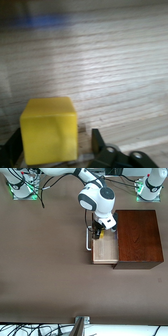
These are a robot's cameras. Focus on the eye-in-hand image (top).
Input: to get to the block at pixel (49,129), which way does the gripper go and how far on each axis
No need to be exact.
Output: left by 1 centimeter, up by 3 centimeters and back by 4 centimeters
